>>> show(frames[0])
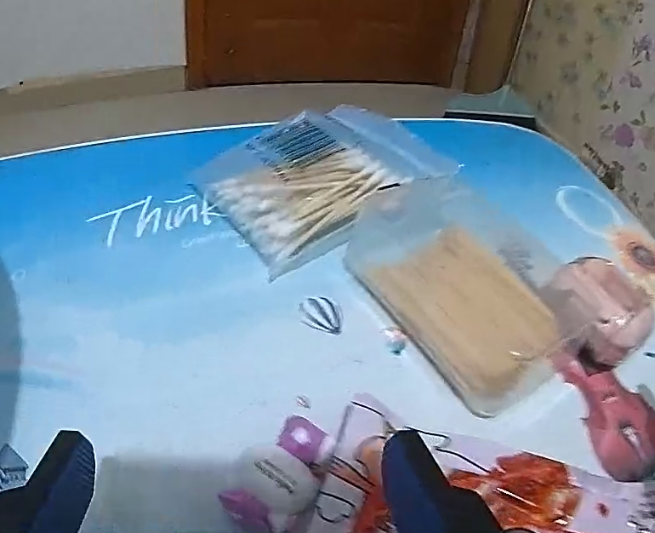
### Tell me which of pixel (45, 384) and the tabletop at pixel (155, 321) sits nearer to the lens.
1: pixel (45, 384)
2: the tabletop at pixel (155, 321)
1: pixel (45, 384)

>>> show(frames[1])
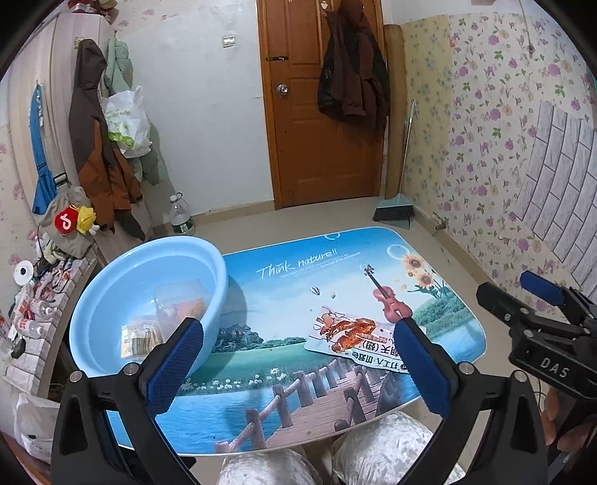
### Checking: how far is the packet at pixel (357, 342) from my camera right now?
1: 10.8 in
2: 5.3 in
1: 10.8 in

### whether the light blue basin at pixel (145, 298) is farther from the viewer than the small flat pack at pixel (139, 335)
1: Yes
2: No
1: Yes

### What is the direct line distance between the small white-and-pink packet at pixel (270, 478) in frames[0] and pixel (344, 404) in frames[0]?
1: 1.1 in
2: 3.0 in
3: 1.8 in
3: 1.8 in

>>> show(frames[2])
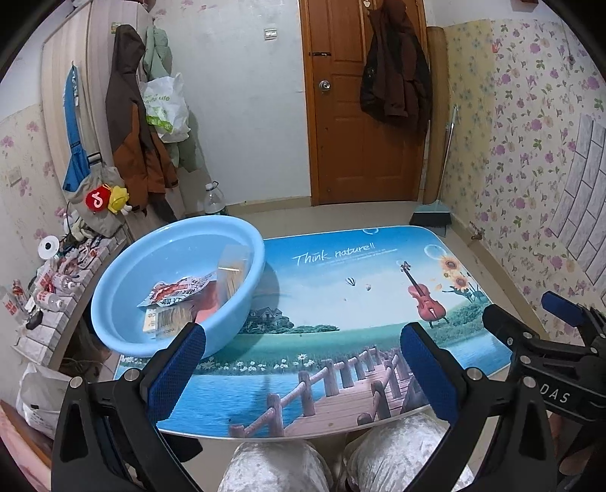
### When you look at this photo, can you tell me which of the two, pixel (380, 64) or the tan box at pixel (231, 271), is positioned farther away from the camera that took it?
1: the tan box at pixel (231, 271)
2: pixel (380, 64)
2: pixel (380, 64)

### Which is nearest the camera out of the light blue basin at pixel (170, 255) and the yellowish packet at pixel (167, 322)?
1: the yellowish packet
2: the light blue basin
1: the yellowish packet

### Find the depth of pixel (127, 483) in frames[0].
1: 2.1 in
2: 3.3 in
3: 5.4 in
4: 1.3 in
3: 5.4 in

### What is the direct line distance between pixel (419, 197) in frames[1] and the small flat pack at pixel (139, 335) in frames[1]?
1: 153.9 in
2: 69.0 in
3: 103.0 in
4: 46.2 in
2: 69.0 in

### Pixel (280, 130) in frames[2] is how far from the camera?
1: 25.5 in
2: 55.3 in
2: 55.3 in

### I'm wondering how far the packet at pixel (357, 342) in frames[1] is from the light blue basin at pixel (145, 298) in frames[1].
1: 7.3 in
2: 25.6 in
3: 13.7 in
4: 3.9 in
3: 13.7 in

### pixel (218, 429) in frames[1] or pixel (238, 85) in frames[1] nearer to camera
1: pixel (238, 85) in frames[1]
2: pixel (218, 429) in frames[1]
2: pixel (218, 429) in frames[1]

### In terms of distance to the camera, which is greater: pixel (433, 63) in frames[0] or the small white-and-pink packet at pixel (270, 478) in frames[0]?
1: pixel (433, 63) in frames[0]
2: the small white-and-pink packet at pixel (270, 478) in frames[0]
1: pixel (433, 63) in frames[0]

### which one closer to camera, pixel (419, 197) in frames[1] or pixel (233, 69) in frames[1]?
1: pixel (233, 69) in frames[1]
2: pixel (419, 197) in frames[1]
1: pixel (233, 69) in frames[1]

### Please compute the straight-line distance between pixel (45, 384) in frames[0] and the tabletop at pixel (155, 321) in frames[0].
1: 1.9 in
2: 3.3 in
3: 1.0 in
1: 1.9 in

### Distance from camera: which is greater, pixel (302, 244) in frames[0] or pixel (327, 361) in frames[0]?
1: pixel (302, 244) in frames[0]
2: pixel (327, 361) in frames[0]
1: pixel (302, 244) in frames[0]

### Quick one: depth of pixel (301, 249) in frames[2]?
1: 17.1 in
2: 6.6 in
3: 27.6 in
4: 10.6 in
1: 17.1 in

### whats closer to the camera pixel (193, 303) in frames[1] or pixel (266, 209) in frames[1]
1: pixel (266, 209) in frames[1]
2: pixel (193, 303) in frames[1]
2: pixel (193, 303) in frames[1]

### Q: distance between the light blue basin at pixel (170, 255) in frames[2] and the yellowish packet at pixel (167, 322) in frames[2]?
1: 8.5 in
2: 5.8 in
2: 5.8 in

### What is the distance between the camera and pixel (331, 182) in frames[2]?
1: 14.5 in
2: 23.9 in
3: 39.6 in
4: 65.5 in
4: 65.5 in

